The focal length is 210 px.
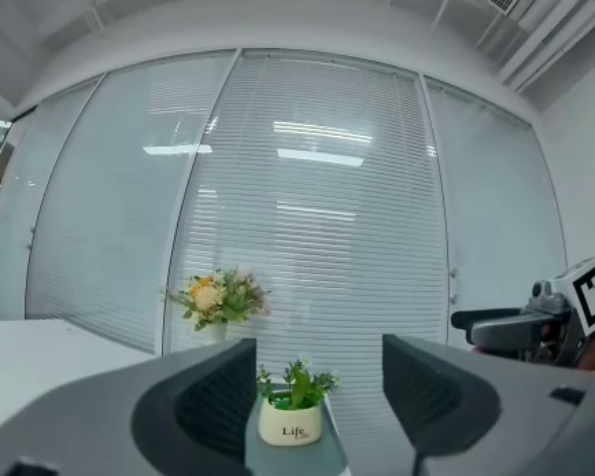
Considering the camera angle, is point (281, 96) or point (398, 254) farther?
point (281, 96)

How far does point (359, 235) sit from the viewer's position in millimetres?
682

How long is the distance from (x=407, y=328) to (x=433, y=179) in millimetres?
604

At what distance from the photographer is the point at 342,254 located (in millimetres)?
670

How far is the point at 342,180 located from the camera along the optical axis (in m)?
0.73

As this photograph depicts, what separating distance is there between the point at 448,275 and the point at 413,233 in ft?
0.67

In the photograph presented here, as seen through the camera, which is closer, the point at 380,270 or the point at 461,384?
the point at 461,384

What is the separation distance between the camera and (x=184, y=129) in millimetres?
764

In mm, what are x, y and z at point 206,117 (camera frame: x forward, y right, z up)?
(770, -390, 502)

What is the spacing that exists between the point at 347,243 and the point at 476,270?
0.54 meters

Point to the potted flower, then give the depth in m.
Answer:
(291, 410), 0.285 m

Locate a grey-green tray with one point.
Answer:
(300, 457)

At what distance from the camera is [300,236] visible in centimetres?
68.7

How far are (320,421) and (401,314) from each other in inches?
18.09

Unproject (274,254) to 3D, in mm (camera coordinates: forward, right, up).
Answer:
(677, -75, -54)

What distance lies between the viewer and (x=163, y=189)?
718mm

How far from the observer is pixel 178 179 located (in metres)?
0.72

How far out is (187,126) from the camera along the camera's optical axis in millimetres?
766
